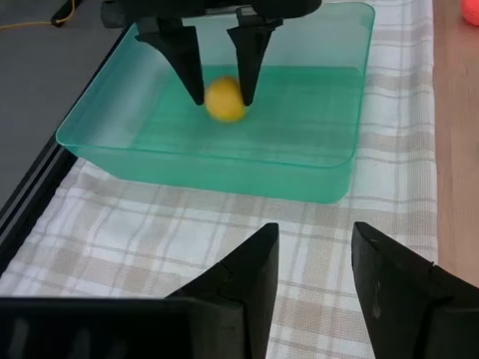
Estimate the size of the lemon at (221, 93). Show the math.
True size ≈ 4.0 cm
Edge pixels: (217, 78), (229, 121)
Size in pixels = √((229 − 217)² + (121 − 78)²) = 45 px
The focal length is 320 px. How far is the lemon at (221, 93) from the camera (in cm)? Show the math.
Distance = focal length × true size / size in pixels = 320 × 4.0 / 45 = 28.4 cm
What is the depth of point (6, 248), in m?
0.301
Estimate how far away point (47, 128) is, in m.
1.687
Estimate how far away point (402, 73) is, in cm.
33.0
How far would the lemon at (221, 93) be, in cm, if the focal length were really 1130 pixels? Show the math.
Distance = focal length × true size / size in pixels = 1130 × 4.0 / 45 = 100.4 cm
